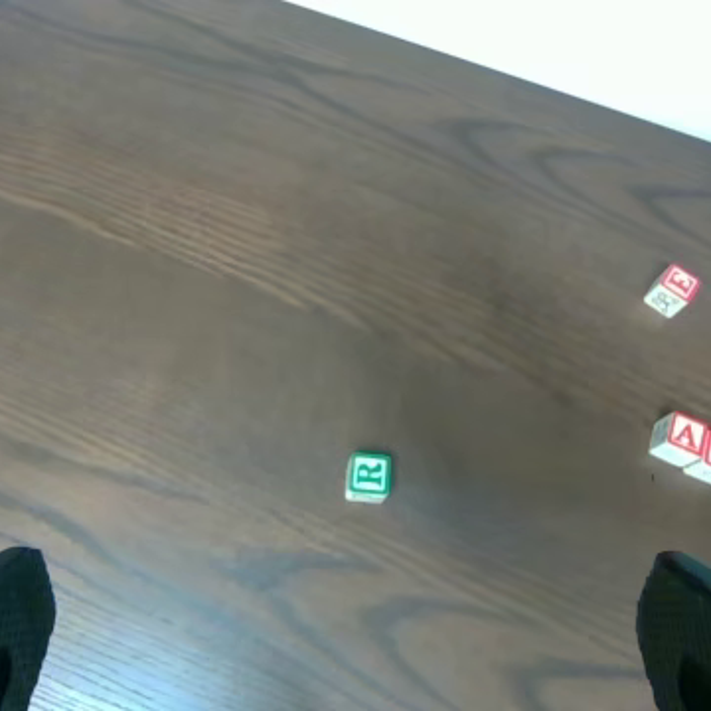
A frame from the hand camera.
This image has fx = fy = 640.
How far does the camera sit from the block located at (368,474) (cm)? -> 47.3
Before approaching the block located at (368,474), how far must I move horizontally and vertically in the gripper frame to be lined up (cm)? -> 2.0 right, then 21.5 down
